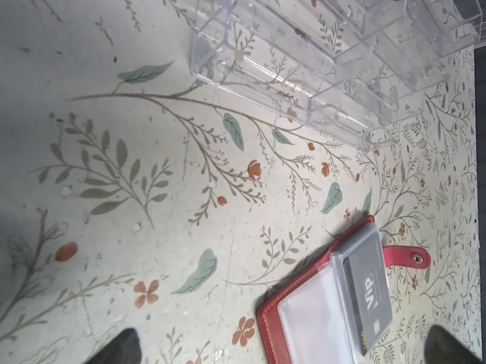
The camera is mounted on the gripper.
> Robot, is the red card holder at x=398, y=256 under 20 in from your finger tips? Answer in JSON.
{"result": true}
